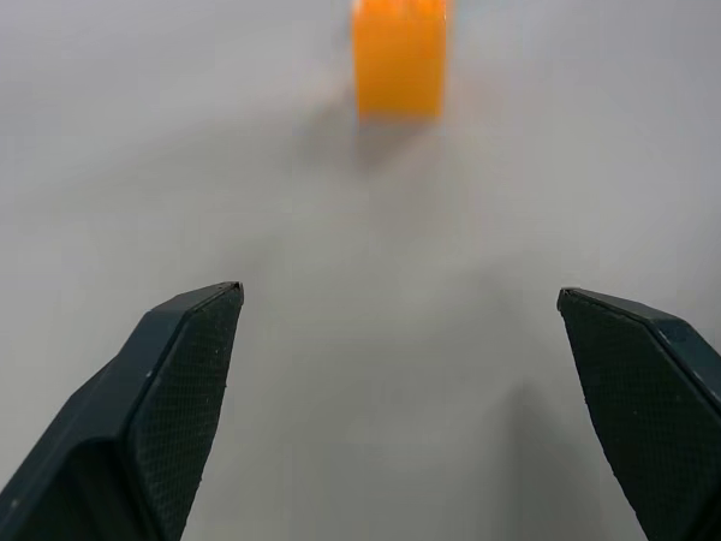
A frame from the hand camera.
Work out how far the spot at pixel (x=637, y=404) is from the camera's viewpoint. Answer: ~7.3 centimetres
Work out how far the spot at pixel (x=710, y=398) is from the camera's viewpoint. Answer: ~6.0 centimetres
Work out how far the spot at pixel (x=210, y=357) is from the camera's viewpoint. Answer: ~8.3 centimetres
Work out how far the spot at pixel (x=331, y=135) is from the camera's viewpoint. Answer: ~17.2 centimetres
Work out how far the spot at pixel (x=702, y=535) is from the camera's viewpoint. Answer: ~6.1 centimetres
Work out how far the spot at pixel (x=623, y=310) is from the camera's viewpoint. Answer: ~7.9 centimetres
